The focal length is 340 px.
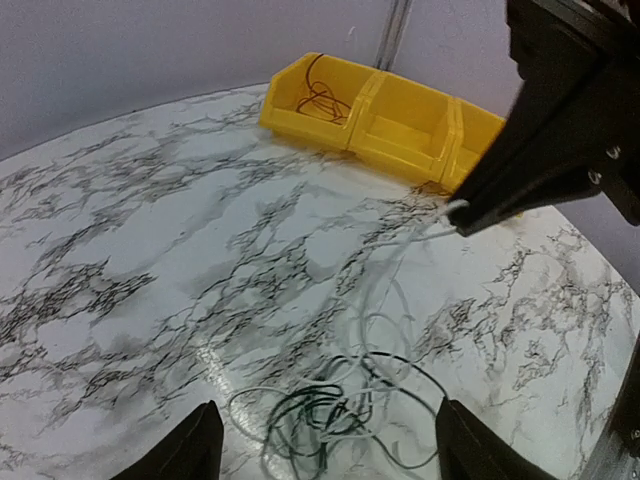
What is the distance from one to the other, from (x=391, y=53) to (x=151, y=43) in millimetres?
514

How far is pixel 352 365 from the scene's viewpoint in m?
0.256

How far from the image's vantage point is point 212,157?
39.1cm

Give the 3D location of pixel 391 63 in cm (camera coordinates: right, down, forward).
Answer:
(15.2, -42.5, 69.7)

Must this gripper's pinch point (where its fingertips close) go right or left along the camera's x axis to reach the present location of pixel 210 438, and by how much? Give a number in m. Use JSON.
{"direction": "left", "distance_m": 0.035}

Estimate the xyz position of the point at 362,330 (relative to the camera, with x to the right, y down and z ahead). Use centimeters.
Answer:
(3.1, 7.0, 27.7)

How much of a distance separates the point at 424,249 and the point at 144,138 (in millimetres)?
384

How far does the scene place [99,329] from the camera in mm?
231

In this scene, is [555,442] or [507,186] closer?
[507,186]

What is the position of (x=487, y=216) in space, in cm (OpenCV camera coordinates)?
(5.3, -1.0, 10.1)

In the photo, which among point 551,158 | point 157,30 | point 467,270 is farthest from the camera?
point 157,30

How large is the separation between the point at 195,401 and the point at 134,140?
0.353 metres

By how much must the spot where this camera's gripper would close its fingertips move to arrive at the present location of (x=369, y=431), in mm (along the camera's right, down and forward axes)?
(31, 83, 130)

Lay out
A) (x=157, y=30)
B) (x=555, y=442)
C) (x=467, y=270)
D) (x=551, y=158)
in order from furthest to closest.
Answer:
1. (x=157, y=30)
2. (x=467, y=270)
3. (x=555, y=442)
4. (x=551, y=158)

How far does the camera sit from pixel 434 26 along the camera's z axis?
1.873ft

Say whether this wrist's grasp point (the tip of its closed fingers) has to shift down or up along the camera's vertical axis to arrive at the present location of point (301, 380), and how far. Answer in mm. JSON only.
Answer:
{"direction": "down", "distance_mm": 48}

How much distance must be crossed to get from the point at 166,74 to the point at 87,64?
13.4cm

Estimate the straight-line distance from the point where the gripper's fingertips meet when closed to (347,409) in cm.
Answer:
15.6

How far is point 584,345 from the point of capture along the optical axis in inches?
11.83

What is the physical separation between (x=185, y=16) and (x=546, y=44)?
0.519m

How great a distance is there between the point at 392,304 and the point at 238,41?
490mm

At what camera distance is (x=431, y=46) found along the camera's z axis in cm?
59.9

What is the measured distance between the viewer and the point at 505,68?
0.495 metres

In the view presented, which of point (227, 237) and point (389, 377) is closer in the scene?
point (389, 377)

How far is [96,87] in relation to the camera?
15.48 inches

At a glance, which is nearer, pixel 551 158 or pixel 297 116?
pixel 551 158

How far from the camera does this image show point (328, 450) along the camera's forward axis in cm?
20.9
